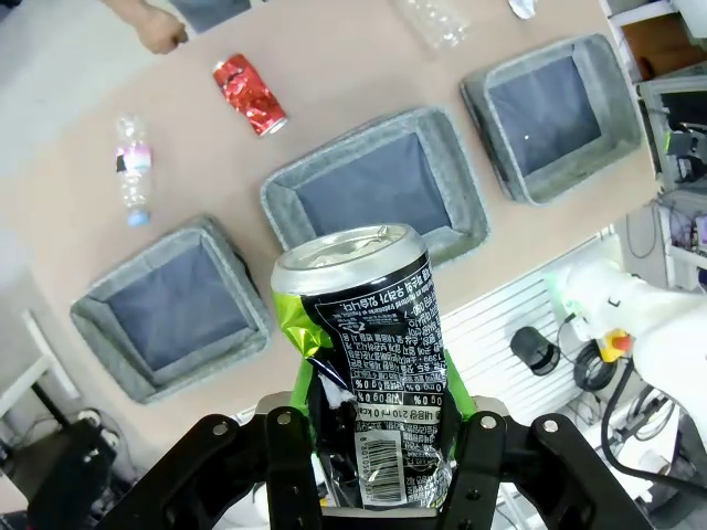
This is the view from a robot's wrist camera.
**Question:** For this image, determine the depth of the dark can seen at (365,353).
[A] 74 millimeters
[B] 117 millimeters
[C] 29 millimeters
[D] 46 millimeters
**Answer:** [B]

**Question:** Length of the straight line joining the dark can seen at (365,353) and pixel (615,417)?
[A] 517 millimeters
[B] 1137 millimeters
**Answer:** [B]

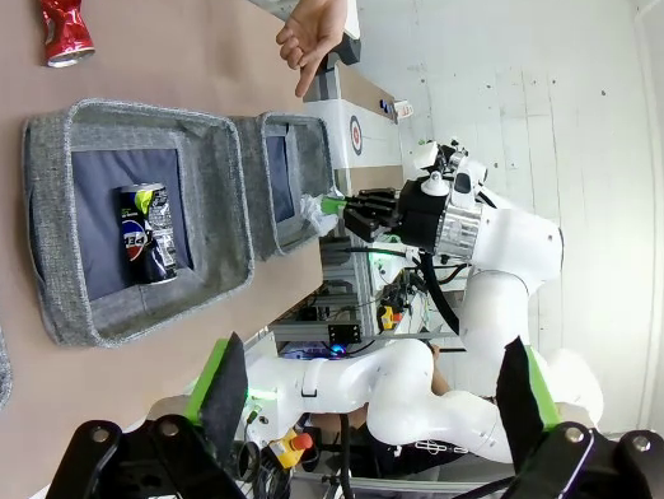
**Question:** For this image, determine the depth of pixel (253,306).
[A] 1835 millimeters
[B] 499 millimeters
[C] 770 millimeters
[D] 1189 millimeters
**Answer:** [C]

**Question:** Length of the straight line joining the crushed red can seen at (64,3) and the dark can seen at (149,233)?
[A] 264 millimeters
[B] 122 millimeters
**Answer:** [A]

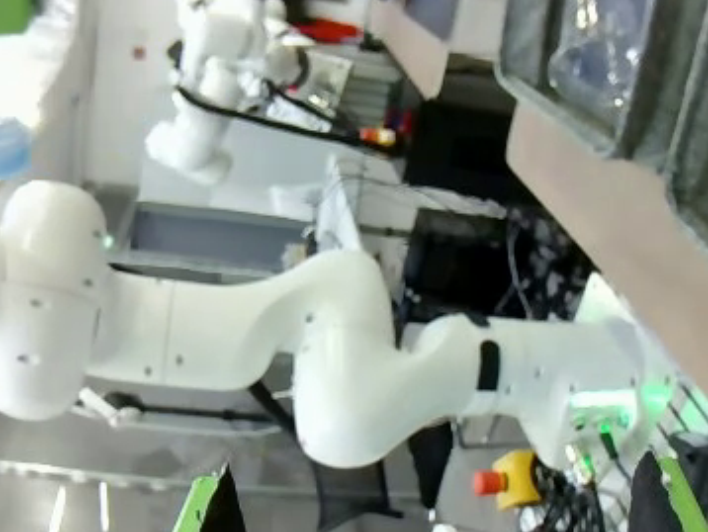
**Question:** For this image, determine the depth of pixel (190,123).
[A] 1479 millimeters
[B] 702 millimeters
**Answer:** [A]

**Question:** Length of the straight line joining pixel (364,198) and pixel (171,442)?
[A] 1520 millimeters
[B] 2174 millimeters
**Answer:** [A]

